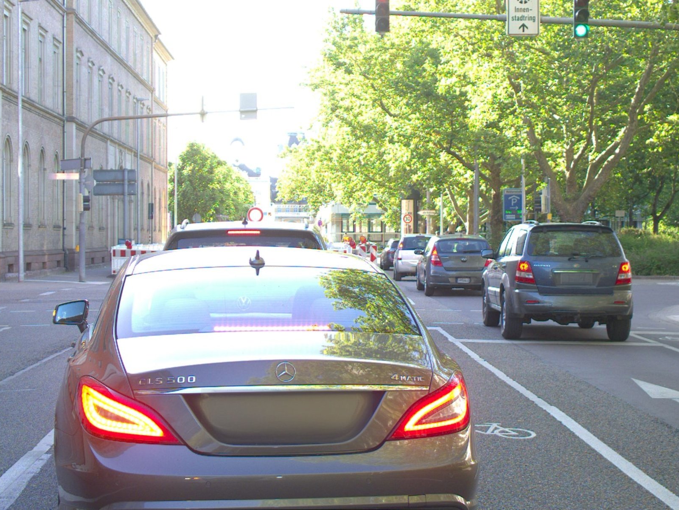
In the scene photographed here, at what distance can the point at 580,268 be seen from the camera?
20.5 m

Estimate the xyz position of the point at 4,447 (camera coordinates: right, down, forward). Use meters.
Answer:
(-2.42, 1.38, 10.47)

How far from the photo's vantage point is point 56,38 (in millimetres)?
52500

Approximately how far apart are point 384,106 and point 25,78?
3174 cm

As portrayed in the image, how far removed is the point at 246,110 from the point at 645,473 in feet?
129

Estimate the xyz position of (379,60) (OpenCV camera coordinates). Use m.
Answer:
(1.94, -9.40, 70.76)

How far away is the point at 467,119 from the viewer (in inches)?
2606

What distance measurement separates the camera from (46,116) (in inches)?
1965

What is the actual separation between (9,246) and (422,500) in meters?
39.8

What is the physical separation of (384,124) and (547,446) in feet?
203

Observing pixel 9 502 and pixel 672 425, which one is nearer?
pixel 9 502

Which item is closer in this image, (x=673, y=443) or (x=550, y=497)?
(x=550, y=497)

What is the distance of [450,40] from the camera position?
56000mm

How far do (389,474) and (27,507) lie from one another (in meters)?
3.21

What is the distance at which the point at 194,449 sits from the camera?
5621mm

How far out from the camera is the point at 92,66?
194ft

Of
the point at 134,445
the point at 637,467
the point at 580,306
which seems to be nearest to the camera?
the point at 134,445

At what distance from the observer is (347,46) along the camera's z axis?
70811 millimetres

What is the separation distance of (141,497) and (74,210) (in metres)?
51.3

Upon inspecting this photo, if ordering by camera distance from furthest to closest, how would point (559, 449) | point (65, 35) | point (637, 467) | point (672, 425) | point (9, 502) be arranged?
1. point (65, 35)
2. point (672, 425)
3. point (559, 449)
4. point (637, 467)
5. point (9, 502)

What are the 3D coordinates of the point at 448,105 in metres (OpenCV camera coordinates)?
(5.08, -6.89, 67.71)

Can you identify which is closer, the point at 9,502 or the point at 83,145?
the point at 9,502

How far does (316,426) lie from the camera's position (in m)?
5.72
